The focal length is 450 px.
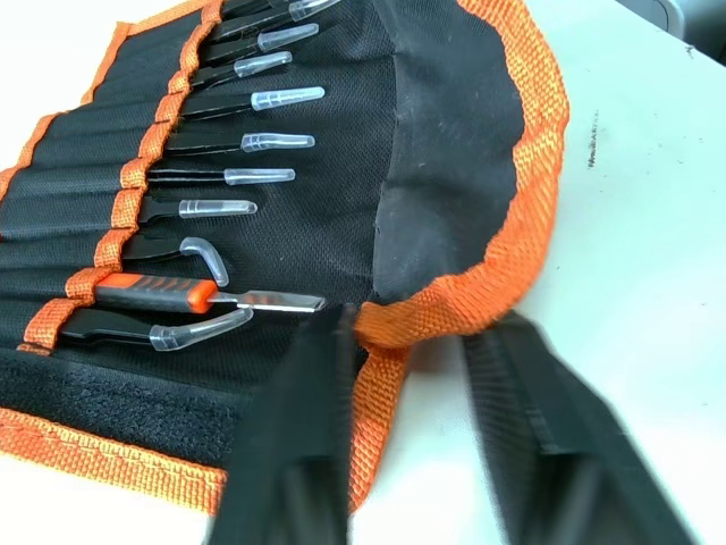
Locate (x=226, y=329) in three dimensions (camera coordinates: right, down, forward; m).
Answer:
(-0.034, 0.014, 0.110)

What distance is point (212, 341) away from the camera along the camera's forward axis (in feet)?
0.367

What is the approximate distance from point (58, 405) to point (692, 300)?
0.145 meters

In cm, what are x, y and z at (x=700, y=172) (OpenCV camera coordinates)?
(8.1, -2.4, 10.6)

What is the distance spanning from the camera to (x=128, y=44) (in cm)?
20.8

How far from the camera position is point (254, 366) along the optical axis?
0.105 meters

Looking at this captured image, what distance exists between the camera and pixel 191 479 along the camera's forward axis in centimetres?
9.0

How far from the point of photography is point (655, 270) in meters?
0.098

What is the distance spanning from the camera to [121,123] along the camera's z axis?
0.556 feet

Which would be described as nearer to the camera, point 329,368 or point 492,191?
point 329,368

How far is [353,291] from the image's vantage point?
0.111 m

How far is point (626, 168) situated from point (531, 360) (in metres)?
0.071

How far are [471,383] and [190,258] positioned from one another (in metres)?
0.087

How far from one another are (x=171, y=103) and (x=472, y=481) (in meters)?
0.160

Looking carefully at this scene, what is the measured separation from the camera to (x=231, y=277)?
0.405 feet

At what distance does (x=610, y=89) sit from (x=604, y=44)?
0.064ft

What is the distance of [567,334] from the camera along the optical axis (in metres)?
0.095

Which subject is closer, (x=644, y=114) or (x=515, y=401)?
(x=515, y=401)

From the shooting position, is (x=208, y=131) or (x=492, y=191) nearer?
(x=492, y=191)

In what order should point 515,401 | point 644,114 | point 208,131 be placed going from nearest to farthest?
point 515,401 < point 644,114 < point 208,131

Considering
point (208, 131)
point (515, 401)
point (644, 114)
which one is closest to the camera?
point (515, 401)

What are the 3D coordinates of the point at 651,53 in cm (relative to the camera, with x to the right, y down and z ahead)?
(8.4, -6.3, 12.8)

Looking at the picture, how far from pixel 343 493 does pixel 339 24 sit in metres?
0.155
